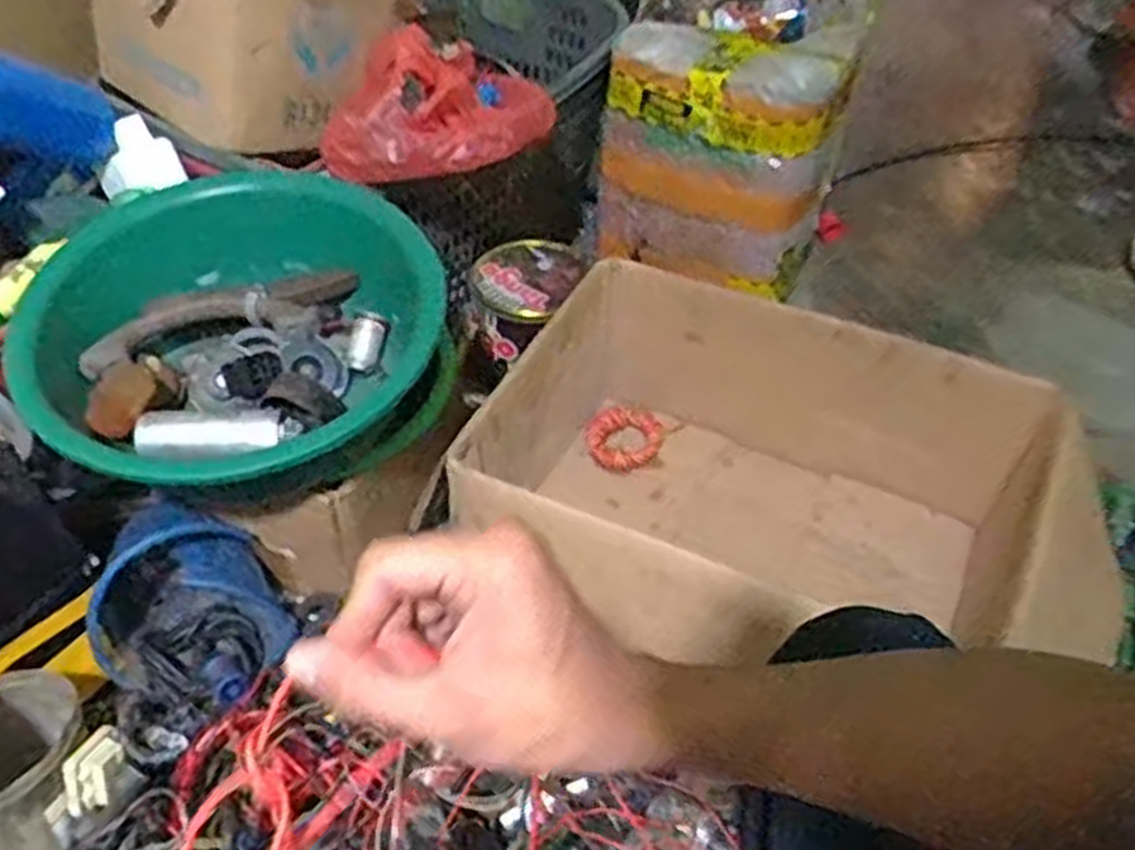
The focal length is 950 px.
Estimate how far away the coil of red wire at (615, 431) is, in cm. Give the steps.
Opposite edges: (583, 436), (666, 436)
Actual span ≈ 9.9 cm
Apparent span = 666 − 583 = 83 px
Depth = focal length × actual span / apparent span = 950 × 9.9 / 83 = 113.3 cm
